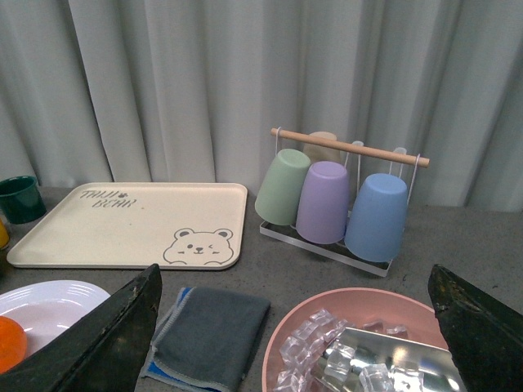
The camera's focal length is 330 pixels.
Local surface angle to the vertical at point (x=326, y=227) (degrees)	2
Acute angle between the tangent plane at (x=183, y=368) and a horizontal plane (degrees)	10
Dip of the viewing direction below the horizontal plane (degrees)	29
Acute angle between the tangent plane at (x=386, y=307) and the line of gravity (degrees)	8
